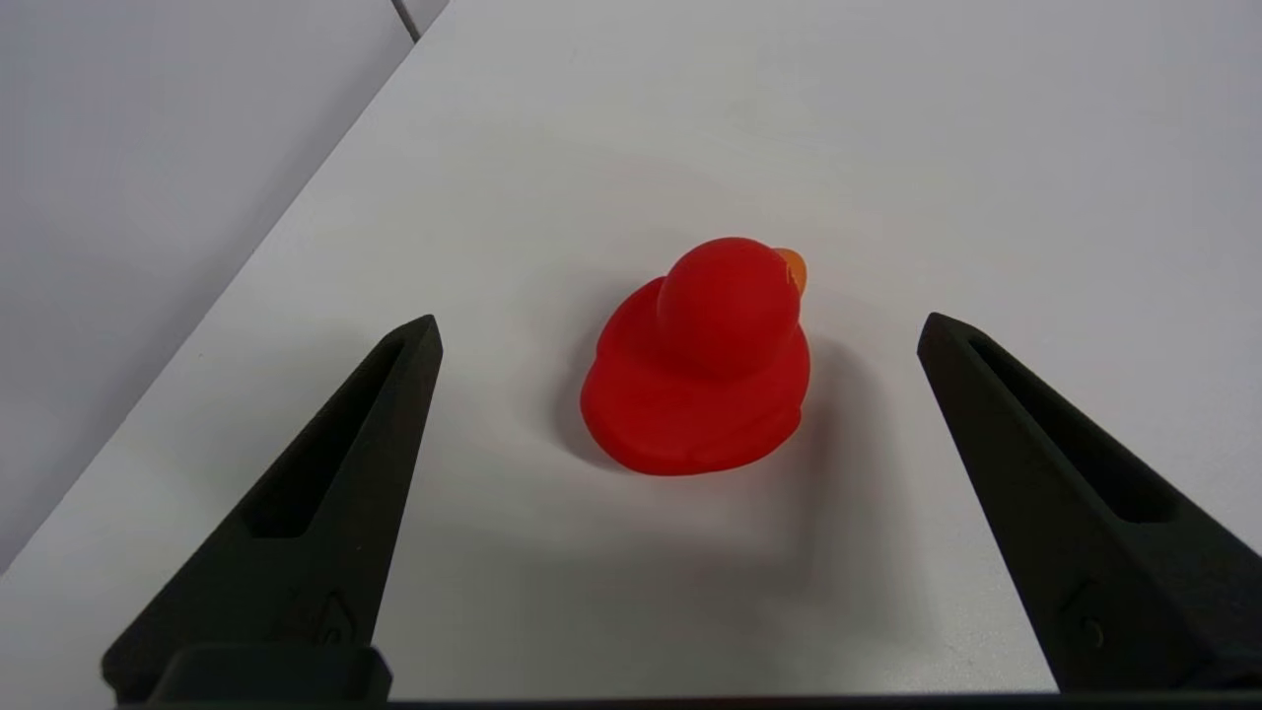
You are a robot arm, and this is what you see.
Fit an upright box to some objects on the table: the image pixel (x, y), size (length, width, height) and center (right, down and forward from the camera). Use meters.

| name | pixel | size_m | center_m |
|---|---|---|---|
| red rubber duck | [703, 368] | [0.045, 0.039, 0.041] | [0.013, 0.004, 0.130] |

